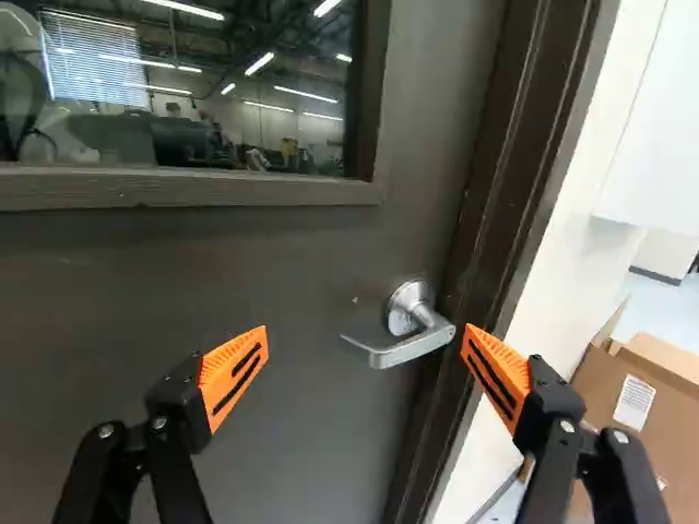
1. Could you estimate how much farther the handle at (414,345) is from the camera than the surface at (225,298) in cm? Number only.
5.6
2. How far does the surface at (196,278) lie from the point of view of this shot in cm? Number only.
21.3
3. Distance between the surface at (66,404) and the handle at (414,345) please
Answer in cm. Number only.
30.6
4. Estimate the distance between the camera and the surface at (137,284). Answer in cm. Number only.
19.3
5. What's the camera's distance to the surface at (328,150) in cm? Number only.
25.1
6. What's the depth to the surface at (66,404) in cm? Number only.
19.4
7. For the surface at (623,204) and the surface at (599,390), whose distance to the camera is larger?
surface at (599,390)
